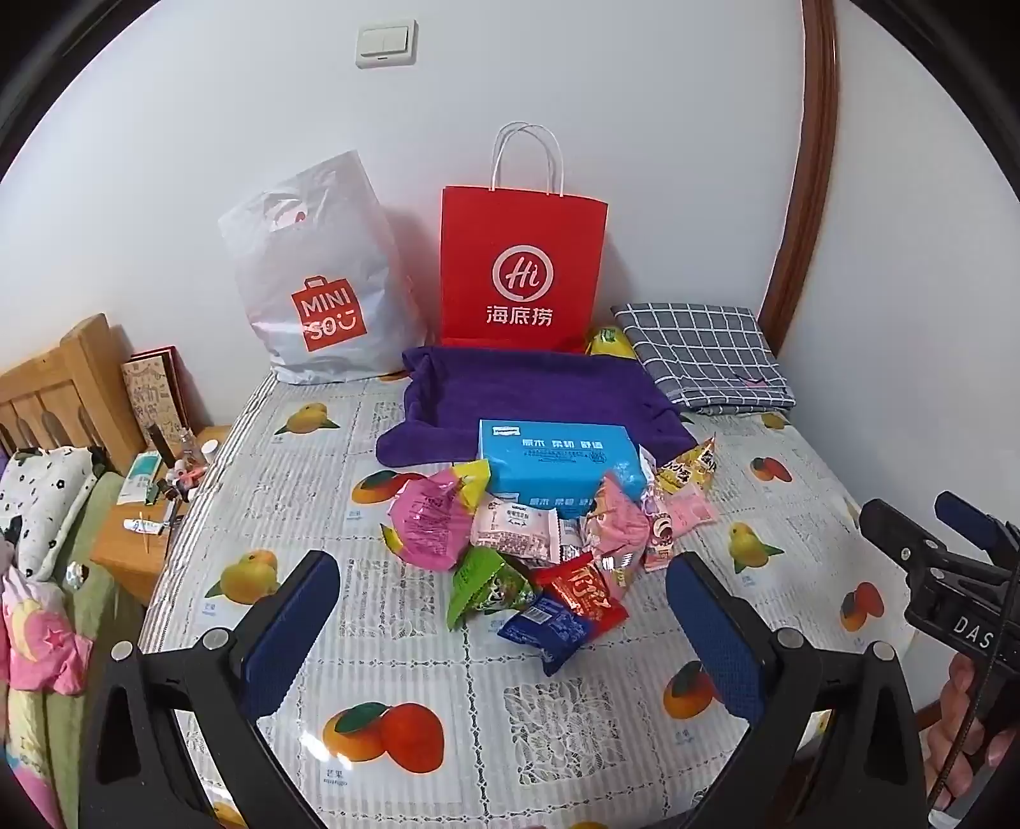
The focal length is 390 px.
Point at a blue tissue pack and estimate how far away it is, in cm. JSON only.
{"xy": [543, 464], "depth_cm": 34.6}
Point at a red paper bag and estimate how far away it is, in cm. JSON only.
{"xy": [518, 254], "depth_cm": 48.9}
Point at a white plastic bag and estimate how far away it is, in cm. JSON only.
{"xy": [324, 286], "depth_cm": 44.1}
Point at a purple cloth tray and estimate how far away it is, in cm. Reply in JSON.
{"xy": [458, 387], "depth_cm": 54.3}
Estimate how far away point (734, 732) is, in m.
0.200
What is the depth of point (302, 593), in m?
0.077
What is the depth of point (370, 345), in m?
0.508
